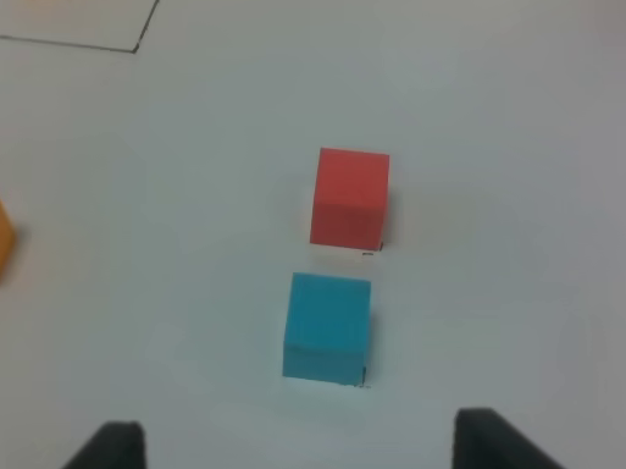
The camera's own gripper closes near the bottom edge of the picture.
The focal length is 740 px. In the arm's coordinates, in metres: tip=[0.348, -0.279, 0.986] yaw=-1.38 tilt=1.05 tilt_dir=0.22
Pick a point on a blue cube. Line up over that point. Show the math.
Blue cube: pixel (328, 326)
Going straight down, the gripper lands: below the image
Gap right in the image ≈ 0.028 m
Gap up in the image ≈ 0.149 m
Image right, in the arm's axes = (cos(yaw), sin(yaw)) = (cos(-1.38), sin(-1.38)) = (0.190, -0.982)
Image up, in the arm's axes = (-sin(yaw), cos(yaw)) = (0.982, 0.190)
Move = gap right × image right + gap up × image up = 0.028 × (0.190, -0.982) + 0.149 × (0.982, 0.190) = (0.152, 0.001) m
Goal = tip + move = (0.348, -0.279) + (0.152, 0.001) = (0.500, -0.278) m
Length of the move = √(0.152² + 0.001²) = 0.152 m
Lined up already (within 0.02 m)? 0.152 ≥ 0.02, so no
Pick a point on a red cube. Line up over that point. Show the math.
Red cube: pixel (352, 196)
Going straight down, the gripper lands: below the image
Gap right in the image ≈ 0.045 m
Gap up in the image ≈ 0.230 m
Image right, in the arm's axes = (cos(yaw), sin(yaw)) = (cos(-1.38), sin(-1.38)) = (0.190, -0.982)
Image up, in the arm's axes = (-sin(yaw), cos(yaw)) = (0.982, 0.190)
Move = gap right × image right + gap up × image up = 0.045 × (0.190, -0.982) + 0.230 × (0.982, 0.190) = (0.234, 0.000) m
Goal = tip + move = (0.348, -0.279) + (0.234, 0.000) = (0.582, -0.279) m
Length of the move = √(0.234² + 0.000²) = 0.234 m
Lined up already (within 0.02 m)? 0.234 ≥ 0.02, so no
